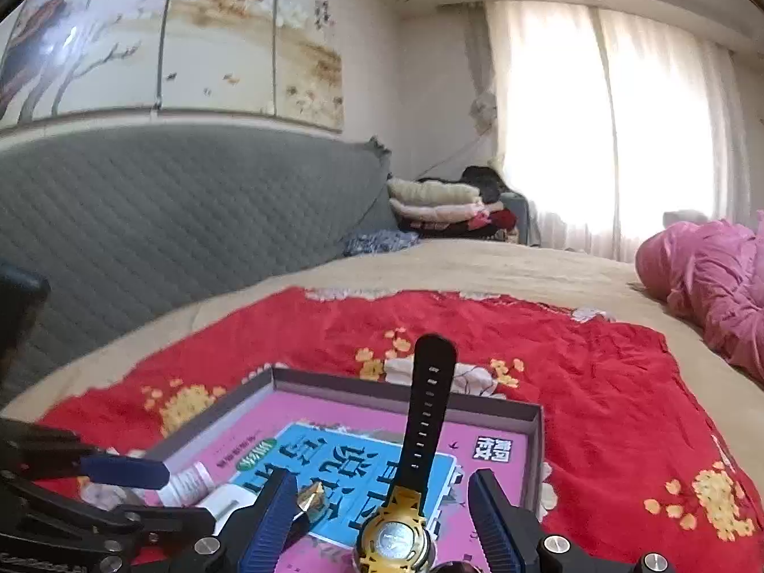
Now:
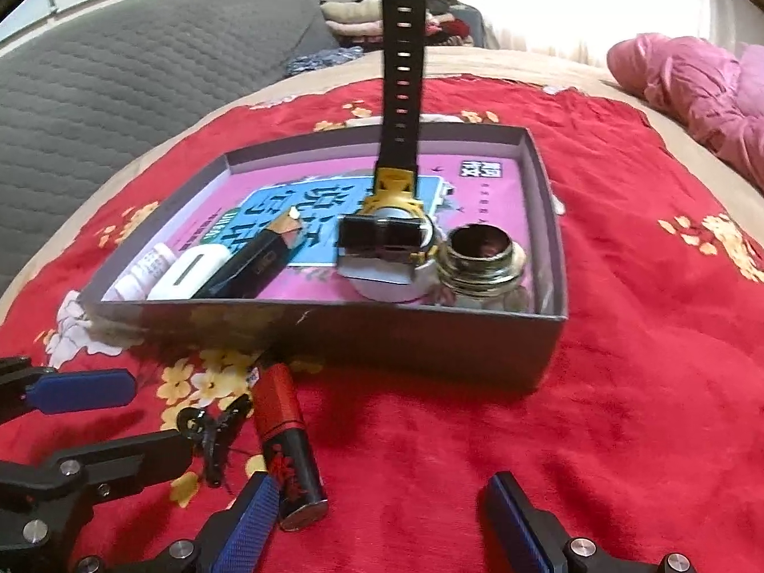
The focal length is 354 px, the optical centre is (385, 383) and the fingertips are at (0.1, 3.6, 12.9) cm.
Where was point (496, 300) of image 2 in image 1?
out of view
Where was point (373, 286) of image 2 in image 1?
out of view
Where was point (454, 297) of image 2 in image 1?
out of view
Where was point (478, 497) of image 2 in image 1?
out of view
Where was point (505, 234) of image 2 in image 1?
out of view
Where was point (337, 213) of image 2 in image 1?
[358, 486]
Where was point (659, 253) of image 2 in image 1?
[636, 544]
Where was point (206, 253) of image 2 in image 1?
[239, 500]
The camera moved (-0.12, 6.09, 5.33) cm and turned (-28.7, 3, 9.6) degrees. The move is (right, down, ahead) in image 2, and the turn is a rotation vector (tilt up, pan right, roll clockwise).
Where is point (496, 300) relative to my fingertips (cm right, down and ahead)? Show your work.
Same point in image 1: out of view, so can't triangulate
Depth by eye ≈ 12.6 cm
Right of the camera ≈ 4.2 cm
Down from the camera ≈ -3.1 cm
From the fingertips = (right, down, depth) − fingertips = (4.2, -3.1, 12.6) − (0.1, 3.6, 12.9) = (4.1, -6.7, -0.3) cm
If I closed now, would that point be between the fingertips? no
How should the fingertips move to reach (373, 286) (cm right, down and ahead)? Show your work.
Same point in image 1: out of view, so can't triangulate
Depth by eye ≈ 15.7 cm
Right of the camera = (x − centre x) × depth / focal length = (373 − 385) × 15.7 / 354 = -0.5 cm
Down from the camera = (y − centre y) × depth / focal length = (286 − 383) × 15.7 / 354 = -4.3 cm
From the fingertips = (right, down, depth) − fingertips = (-0.5, -4.3, 15.7) − (0.1, 3.6, 12.9) = (-0.6, -7.9, 2.8) cm
If I closed now, would that point be between the fingertips? no
